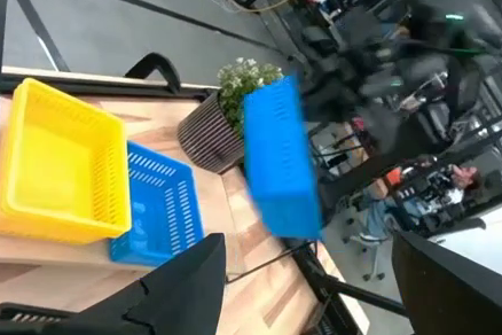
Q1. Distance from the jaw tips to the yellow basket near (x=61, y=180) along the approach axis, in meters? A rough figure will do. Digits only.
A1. 0.28

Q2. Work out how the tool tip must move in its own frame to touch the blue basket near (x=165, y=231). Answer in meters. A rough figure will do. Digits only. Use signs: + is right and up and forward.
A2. (-0.16, -0.18, 0.37)

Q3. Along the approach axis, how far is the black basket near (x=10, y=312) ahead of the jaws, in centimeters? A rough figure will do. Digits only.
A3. 17

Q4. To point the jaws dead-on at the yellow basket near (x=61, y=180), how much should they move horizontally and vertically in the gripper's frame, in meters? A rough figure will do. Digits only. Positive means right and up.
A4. (-0.24, -0.08)

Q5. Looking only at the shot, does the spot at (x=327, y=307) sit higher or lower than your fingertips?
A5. Lower.

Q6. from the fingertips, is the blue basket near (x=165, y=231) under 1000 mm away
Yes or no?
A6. Yes.

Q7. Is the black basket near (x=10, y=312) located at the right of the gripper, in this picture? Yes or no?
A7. No.

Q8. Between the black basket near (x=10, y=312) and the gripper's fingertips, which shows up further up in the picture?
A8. The gripper's fingertips.

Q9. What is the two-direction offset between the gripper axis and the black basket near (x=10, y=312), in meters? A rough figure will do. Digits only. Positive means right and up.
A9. (-0.25, -0.16)

